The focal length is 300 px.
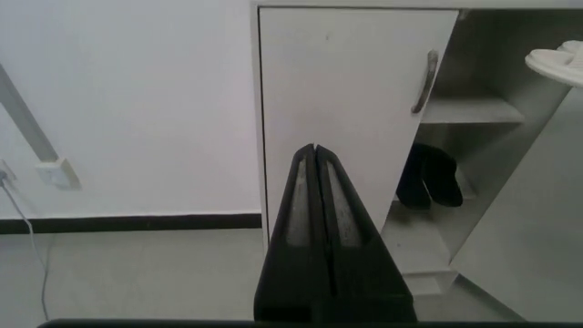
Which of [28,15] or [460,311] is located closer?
[28,15]

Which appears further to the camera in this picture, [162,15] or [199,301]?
[199,301]

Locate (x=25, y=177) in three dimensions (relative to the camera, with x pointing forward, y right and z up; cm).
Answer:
(77.3, -69.4, -2.2)

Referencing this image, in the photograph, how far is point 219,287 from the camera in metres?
0.812

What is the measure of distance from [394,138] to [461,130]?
353 mm

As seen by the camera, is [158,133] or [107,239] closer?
[158,133]

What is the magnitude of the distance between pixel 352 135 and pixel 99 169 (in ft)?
2.226

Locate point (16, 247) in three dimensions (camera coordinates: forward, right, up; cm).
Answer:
(87.8, -81.1, -23.3)

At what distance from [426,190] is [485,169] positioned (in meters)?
0.126

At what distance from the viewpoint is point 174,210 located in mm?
882

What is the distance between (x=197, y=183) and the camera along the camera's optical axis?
2.693 ft

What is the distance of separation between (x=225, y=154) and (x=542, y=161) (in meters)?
0.644

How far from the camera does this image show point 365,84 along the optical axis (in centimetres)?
38.0

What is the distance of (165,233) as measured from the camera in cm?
91.8

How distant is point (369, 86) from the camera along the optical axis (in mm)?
382

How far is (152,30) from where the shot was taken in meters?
0.564

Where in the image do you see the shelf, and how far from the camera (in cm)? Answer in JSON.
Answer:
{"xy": [474, 111], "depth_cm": 51.1}

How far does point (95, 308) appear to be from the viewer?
773mm
